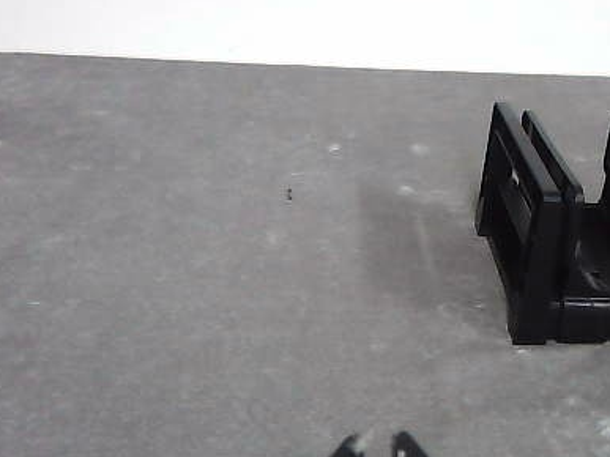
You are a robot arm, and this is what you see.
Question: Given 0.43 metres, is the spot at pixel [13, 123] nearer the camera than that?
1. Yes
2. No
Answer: 2.

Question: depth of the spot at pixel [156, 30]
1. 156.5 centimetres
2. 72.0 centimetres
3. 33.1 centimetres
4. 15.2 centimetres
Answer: 2.

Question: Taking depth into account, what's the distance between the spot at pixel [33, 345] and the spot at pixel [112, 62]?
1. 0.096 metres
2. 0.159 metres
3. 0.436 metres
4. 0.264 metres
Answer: 3.

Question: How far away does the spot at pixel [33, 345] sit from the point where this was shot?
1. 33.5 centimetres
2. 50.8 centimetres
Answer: 1.

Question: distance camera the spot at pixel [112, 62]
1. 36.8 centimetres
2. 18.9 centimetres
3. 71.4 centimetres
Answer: 3.

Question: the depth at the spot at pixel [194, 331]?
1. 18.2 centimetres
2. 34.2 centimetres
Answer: 2.

